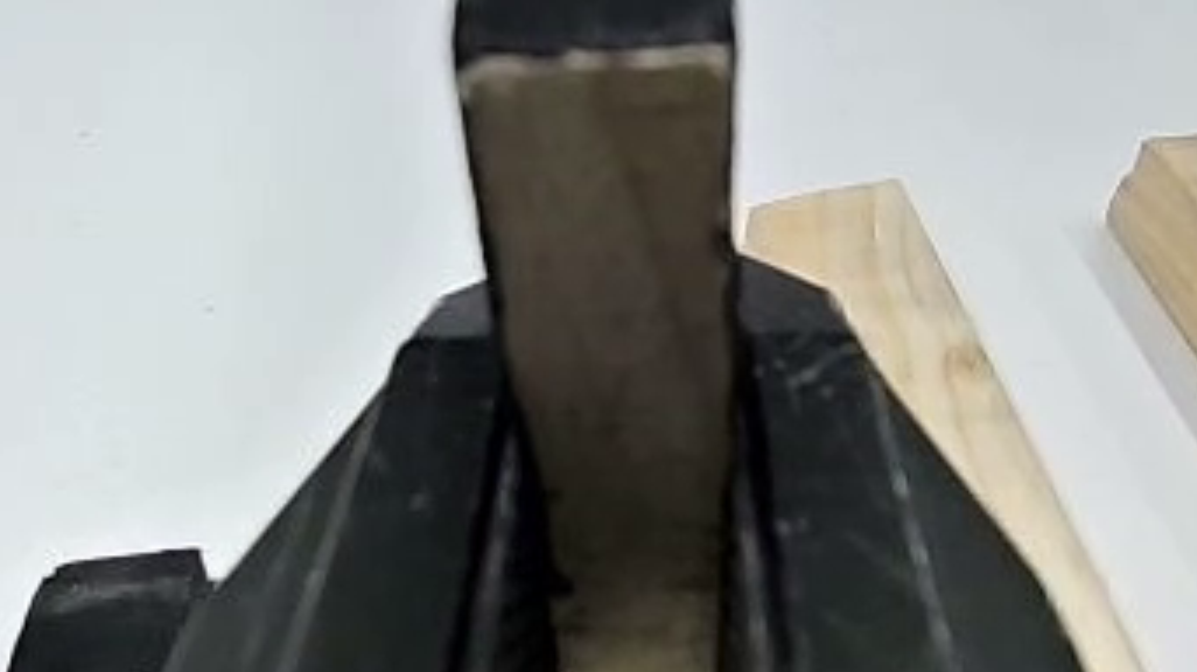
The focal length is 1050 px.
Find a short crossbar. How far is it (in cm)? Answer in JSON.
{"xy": [600, 187], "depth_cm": 5.7}
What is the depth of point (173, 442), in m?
0.187
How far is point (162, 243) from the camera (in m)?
0.223
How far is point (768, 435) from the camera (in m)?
0.066
